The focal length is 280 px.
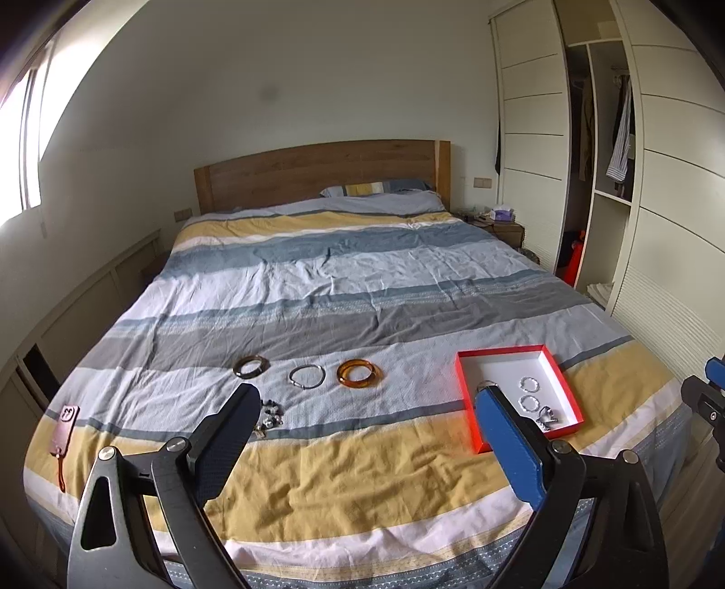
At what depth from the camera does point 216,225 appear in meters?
1.394

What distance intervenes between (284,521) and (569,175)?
196.3cm

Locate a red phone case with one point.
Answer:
(65, 428)

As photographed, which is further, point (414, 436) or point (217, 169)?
point (217, 169)

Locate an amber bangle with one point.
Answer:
[359, 374]

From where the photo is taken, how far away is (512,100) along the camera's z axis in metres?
1.464

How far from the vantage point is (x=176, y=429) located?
1.288 ft

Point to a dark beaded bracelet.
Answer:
[270,415]

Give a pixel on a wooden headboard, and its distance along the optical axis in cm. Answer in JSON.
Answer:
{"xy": [317, 175], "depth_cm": 173.4}

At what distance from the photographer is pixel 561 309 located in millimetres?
675

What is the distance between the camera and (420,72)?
1479mm

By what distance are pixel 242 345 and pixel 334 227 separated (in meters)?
0.962

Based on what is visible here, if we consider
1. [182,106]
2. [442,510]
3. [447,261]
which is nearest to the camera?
[442,510]

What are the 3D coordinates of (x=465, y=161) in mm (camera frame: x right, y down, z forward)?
(756, -1151, 1873)

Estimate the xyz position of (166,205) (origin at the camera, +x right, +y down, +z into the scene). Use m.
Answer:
(-1.578, -0.803, 1.648)

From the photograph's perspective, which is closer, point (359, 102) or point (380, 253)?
point (380, 253)

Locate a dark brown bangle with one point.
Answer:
(250, 366)

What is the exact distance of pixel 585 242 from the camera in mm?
1299

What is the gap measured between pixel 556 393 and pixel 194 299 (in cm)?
106.0

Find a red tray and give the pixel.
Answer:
(467, 385)

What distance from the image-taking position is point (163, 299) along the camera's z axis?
2.714 feet

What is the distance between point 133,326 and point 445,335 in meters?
0.951

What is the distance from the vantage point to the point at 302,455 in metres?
0.378
